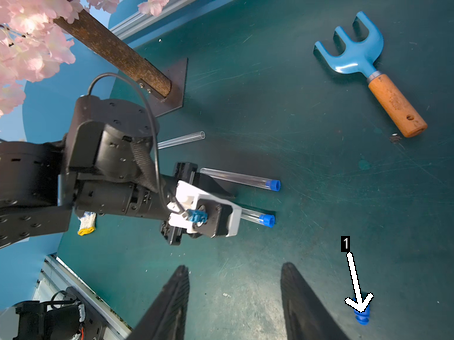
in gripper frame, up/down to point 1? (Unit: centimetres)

Down by 13.4 cm

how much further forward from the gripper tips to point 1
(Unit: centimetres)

6.3 cm

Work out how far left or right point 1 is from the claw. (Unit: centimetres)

Right by 13.7 cm

